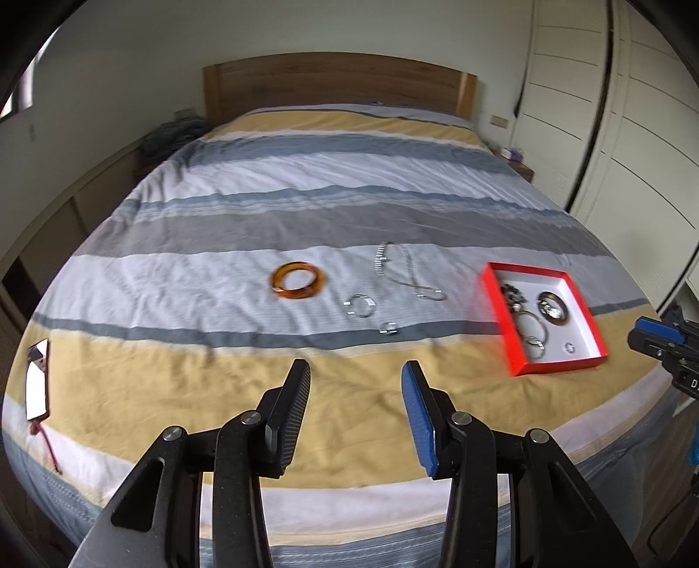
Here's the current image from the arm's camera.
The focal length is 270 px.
**Question:** Please tell me whether the wooden headboard at column 332, row 81 or the surface at column 468, row 189 is farther from the camera.
[A] the surface at column 468, row 189 [B] the wooden headboard at column 332, row 81
**Answer:** B

**Question:** Of the two, the surface at column 283, row 300 and the surface at column 320, row 396, which one is farther back?
[A] the surface at column 283, row 300 [B] the surface at column 320, row 396
**Answer:** A

**Question:** What's the depth to the surface at column 454, row 429?
[A] 73mm [B] 33mm
**Answer:** A

**Question:** I need to know which is nearer the camera, the surface at column 344, row 150 or the surface at column 248, row 427.
[A] the surface at column 344, row 150 [B] the surface at column 248, row 427
**Answer:** B

**Question:** How much distance separates the camera from the surface at column 218, row 128?
[A] 780mm [B] 1175mm
**Answer:** B

**Question:** Find the real distance, not the image one, between the surface at column 283, row 300 and the wooden headboard at column 332, row 81.
[A] 857mm [B] 227mm [C] 1665mm [D] 442mm
**Answer:** C

